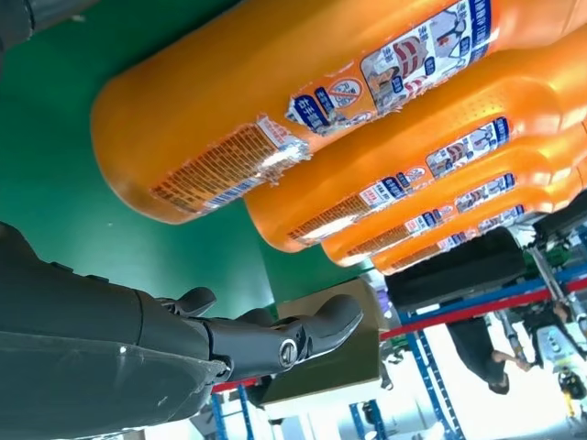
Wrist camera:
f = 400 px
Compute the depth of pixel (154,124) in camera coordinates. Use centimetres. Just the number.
17.7
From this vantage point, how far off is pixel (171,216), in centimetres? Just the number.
21.1
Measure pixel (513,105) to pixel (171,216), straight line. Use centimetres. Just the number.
21.0
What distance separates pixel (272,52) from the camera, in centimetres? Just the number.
15.9
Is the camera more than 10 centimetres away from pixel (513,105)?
Yes
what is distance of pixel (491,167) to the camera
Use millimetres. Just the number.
347
